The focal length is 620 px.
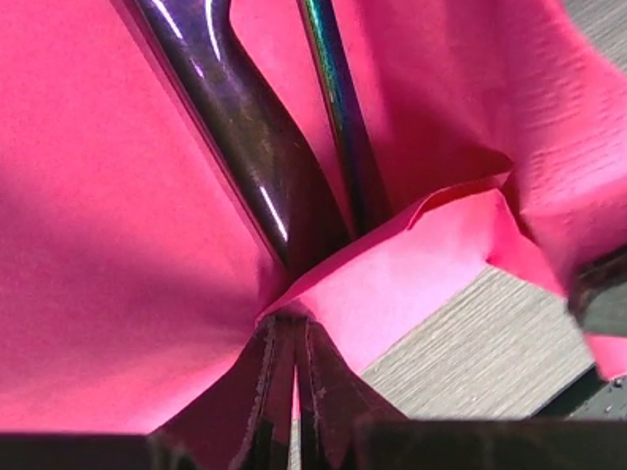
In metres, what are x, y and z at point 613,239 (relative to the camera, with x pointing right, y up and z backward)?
(0.050, -0.001, -0.104)

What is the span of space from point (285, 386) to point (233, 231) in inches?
1.49

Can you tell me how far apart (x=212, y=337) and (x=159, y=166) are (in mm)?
49

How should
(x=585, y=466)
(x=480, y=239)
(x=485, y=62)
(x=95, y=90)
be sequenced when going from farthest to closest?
(x=480, y=239) → (x=485, y=62) → (x=95, y=90) → (x=585, y=466)

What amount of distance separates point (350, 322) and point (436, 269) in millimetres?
27

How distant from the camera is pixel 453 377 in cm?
22.8

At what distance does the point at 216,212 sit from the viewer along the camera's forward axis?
12.4 centimetres

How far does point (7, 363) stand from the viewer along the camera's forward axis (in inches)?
4.58

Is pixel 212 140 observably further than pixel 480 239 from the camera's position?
No

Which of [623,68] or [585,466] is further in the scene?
[623,68]

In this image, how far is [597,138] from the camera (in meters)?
0.090

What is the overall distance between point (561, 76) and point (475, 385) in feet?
0.580

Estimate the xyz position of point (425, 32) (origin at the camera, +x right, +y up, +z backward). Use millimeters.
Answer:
(21, 39, -121)

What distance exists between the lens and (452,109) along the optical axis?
0.134m

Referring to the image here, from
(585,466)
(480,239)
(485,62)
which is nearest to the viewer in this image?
(585,466)

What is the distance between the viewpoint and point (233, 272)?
0.136 meters

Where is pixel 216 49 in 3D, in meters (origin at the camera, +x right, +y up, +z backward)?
(-0.016, 0.030, -0.103)

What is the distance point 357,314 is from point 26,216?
0.082m

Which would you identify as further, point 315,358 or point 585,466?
point 315,358

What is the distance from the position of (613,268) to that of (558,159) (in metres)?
0.023

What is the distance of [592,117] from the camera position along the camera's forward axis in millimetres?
88

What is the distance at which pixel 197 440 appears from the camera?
76mm

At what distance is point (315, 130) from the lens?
0.125m
